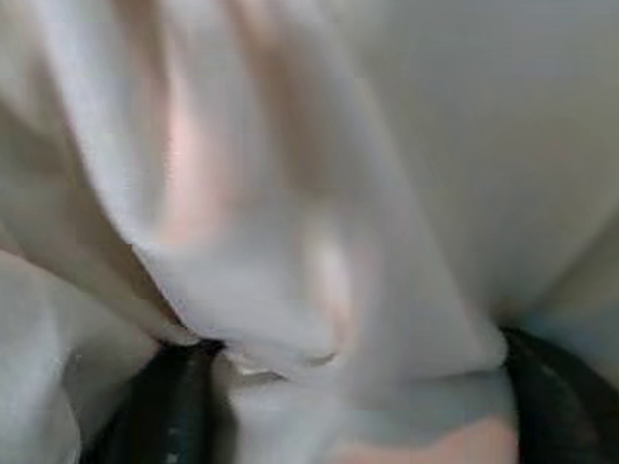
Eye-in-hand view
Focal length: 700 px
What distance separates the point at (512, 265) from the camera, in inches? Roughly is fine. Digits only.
3
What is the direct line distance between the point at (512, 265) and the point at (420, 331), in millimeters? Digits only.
16
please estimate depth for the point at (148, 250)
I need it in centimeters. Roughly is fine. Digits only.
7
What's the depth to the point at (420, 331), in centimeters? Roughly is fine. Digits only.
8
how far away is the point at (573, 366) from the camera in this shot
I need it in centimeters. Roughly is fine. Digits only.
9
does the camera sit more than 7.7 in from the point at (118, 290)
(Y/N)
N.
